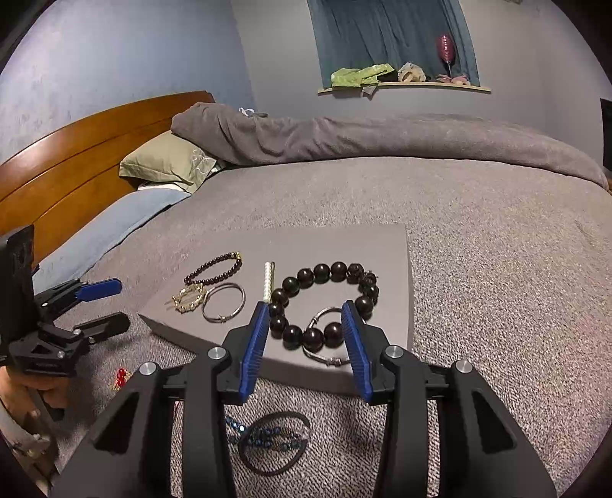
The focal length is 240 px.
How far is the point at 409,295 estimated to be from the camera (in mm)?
168

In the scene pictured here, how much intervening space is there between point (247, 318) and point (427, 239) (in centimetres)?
23.7

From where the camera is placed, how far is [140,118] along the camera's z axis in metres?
0.889

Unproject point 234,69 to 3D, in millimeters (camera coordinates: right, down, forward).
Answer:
(-628, -1655, 1599)

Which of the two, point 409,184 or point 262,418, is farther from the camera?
point 409,184

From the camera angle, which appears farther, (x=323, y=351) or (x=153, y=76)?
(x=153, y=76)

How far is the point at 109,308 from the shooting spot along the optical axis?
0.949ft

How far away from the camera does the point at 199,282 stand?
0.240 metres

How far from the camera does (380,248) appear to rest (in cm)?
22.3

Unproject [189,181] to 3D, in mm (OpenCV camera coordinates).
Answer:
(-439, -270, 810)

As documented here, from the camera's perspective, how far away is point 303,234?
27.8 centimetres

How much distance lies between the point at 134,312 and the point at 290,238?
0.846ft

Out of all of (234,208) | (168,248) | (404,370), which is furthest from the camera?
(234,208)

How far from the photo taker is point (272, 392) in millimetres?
161

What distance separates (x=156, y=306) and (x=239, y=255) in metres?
0.116

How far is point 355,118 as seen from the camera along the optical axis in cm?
76.5

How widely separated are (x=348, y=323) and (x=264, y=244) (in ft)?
0.641

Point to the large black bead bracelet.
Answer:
[324, 303]
